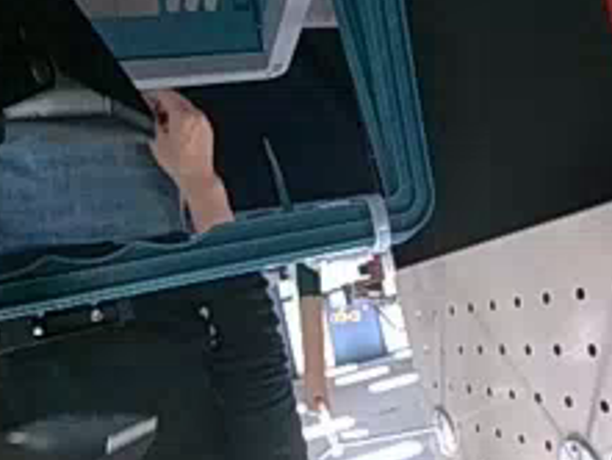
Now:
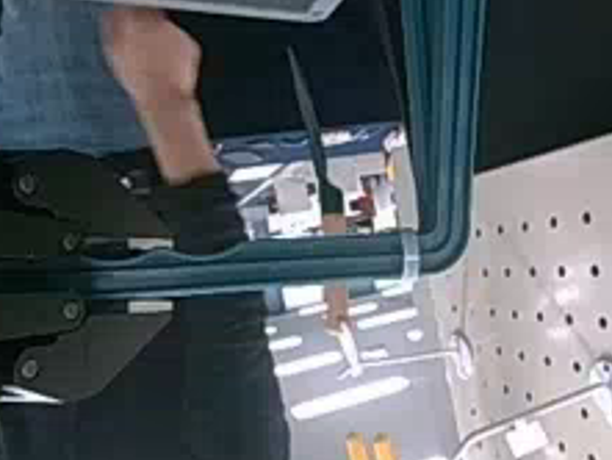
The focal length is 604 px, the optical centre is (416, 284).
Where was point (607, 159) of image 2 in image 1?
[560, 241]
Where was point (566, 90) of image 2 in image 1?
[523, 173]
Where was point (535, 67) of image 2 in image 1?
[495, 152]
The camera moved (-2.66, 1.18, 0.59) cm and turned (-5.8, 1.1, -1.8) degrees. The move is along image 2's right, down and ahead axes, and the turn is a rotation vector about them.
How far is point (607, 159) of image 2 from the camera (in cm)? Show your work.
In image 1: (560, 241)
Lens distortion: small
Without the rotation = (560, 241) rotated by (5.8, -1.1, 1.8) degrees = (552, 184)
Disparity in x = 552 - 607 = -55 px
Pixels from centre = 552 - 416 = 136 px
Depth = (focal length · move right - pixels from centre · move ahead) / disparity = (604 · (-2.66) - 136 · 0.59) / (-55) = (-1606.64 - 80.24) / (-55) = -1686.88 / (-55) = 30.7 cm
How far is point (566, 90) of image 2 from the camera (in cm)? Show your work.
In image 1: (523, 173)
Lens distortion: small
Without the rotation = (523, 173) rotated by (5.8, -1.1, 1.8) degrees = (518, 112)
Disparity in x = 518 - 566 = -48 px
Pixels from centre = 518 - 416 = 102 px
Depth = (focal length · move right - pixels from centre · move ahead) / disparity = (604 · (-2.66) - 102 · 0.59) / (-48) = (-1606.64 - 60.18) / (-48) = -1666.82 / (-48) = 34.7 cm
